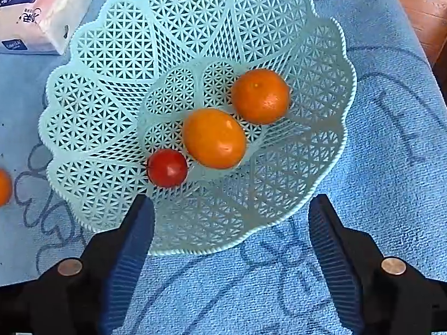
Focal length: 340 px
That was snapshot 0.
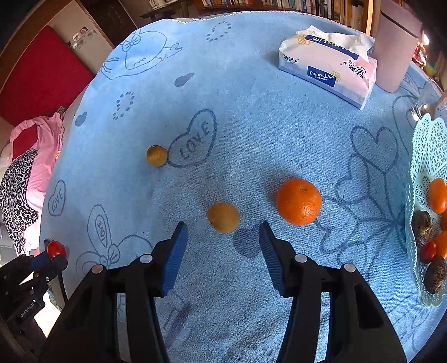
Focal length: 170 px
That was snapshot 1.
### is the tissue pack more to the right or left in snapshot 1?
right

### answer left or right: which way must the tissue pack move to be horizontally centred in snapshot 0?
right

